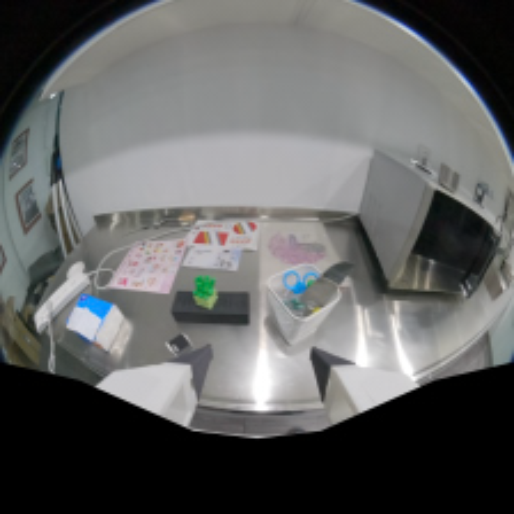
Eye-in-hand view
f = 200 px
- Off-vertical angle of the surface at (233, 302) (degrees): 88
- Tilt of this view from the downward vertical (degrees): 49
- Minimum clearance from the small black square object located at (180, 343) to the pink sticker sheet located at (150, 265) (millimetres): 135
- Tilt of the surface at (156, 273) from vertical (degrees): 89
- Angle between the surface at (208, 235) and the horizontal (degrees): 1
